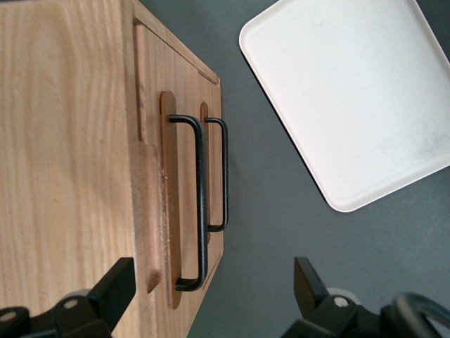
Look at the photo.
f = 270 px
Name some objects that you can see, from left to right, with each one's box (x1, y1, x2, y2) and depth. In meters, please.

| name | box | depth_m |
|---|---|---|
| wooden cabinet | [0, 0, 223, 338] | 0.199 |
| white rectangular tray | [240, 0, 450, 212] | 0.458 |

